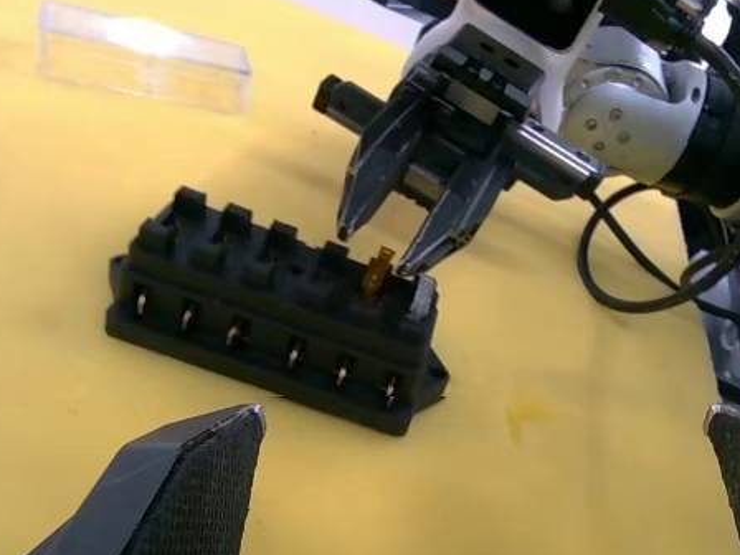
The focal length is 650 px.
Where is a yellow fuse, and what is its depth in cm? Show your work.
Position in the image: (379, 268)
Opposite edges: (366, 296), (387, 249)
Apparent span = sqrt((387 - 366)^2 + (296 - 249)^2) = 51 px
Physical span: about 1.6 cm
Depth = focal length * physical span / apparent span = 650 * 1.6 / 51 = 20.4 cm
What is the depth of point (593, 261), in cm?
35.0
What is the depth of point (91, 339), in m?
0.194
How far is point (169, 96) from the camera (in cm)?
32.3
